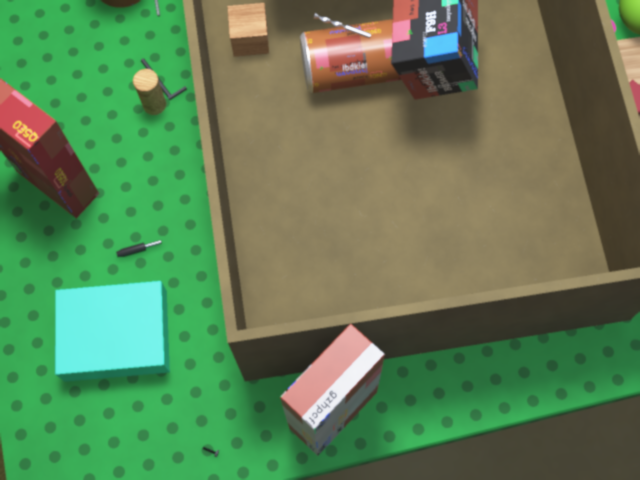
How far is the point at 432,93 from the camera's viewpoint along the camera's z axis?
3.385ft

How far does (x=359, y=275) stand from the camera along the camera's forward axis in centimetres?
105.3

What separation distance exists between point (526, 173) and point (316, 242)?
24.0cm

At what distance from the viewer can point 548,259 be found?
1.056m

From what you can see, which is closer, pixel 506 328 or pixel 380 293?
pixel 506 328

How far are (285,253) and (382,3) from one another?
0.322 m

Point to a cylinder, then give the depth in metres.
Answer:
(149,91), 1.069 metres

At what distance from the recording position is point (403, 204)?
42.45 inches

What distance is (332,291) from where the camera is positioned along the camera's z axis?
1.048m

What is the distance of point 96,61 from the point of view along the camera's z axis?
1.144 metres

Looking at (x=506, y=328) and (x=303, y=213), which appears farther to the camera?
(x=303, y=213)

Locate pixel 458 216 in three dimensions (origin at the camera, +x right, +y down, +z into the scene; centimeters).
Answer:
(14.7, -2.5, 107.3)

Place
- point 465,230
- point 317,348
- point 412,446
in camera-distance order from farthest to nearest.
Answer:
point 465,230, point 412,446, point 317,348

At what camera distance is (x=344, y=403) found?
867 millimetres

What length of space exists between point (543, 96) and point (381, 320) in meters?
0.388

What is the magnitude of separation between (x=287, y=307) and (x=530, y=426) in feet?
3.196

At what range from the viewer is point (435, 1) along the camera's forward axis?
0.991 meters

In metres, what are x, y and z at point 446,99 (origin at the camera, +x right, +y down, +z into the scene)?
(0.140, -0.156, 1.118)
